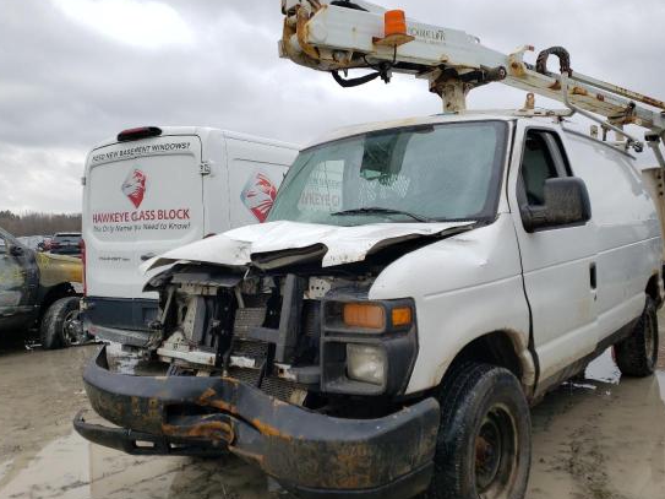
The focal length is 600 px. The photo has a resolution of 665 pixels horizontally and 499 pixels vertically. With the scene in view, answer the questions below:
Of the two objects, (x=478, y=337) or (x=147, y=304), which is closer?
(x=478, y=337)

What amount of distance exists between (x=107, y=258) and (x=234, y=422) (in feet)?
14.2

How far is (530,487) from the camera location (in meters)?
3.46

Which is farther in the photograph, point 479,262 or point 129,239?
point 129,239

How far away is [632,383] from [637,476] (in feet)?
7.58

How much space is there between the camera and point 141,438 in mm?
2870

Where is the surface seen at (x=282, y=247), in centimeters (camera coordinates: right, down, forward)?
(-24, -1, 283)

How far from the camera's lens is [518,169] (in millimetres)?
3426

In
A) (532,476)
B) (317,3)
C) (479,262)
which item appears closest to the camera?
(479,262)

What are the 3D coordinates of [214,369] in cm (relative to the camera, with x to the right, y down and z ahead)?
(-57, 58, 292)

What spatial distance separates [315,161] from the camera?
4.27 m

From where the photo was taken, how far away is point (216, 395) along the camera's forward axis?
2585 mm

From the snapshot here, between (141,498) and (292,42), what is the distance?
3355 mm

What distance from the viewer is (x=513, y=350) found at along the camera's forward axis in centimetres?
322

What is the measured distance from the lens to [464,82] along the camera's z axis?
5.87 m

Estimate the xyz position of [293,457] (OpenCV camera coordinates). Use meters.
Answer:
(-0.15, 0.79, 2.27)

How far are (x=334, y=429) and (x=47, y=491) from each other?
2.28 metres

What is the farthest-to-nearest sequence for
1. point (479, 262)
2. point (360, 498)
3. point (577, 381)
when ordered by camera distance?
point (577, 381) → point (479, 262) → point (360, 498)

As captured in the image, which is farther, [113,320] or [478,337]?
[113,320]

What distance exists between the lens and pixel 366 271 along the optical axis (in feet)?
9.01

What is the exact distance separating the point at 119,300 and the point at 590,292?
4.41m

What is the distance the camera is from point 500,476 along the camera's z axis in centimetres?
299

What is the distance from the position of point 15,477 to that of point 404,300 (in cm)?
295
